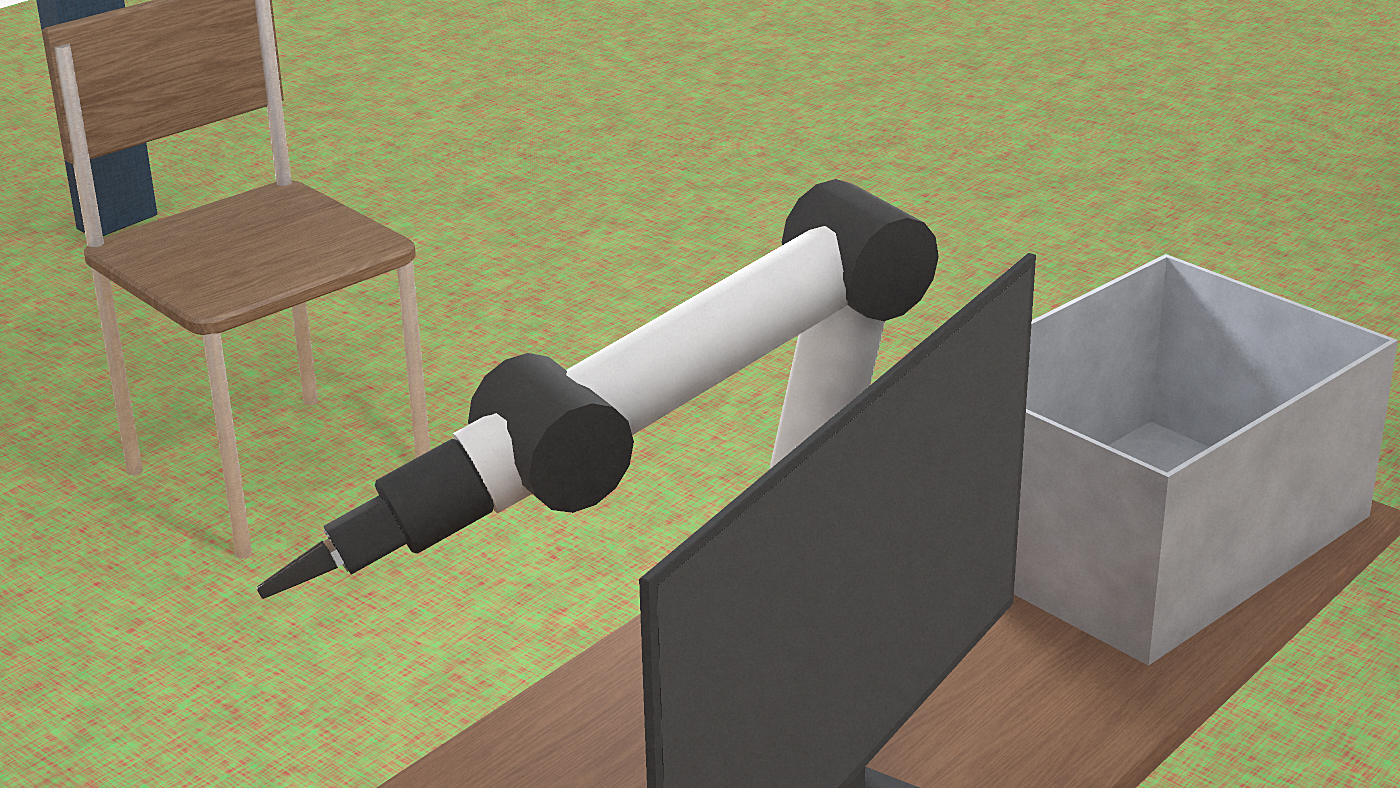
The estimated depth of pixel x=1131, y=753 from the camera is 1.98 m.
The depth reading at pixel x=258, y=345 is 4.30 m.
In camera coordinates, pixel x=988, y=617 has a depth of 1.98 m.
